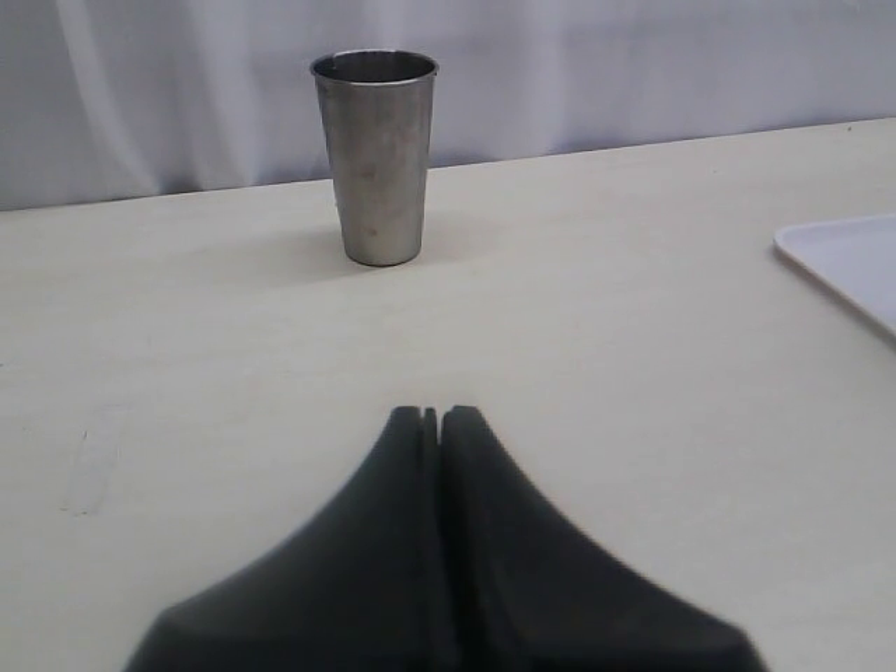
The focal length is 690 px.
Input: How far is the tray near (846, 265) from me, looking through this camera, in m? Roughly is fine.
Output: 0.52
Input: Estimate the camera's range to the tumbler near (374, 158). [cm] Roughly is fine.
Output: 47
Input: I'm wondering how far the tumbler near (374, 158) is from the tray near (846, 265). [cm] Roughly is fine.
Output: 36
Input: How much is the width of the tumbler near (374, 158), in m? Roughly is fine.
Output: 0.07
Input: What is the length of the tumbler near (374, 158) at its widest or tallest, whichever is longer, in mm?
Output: 160
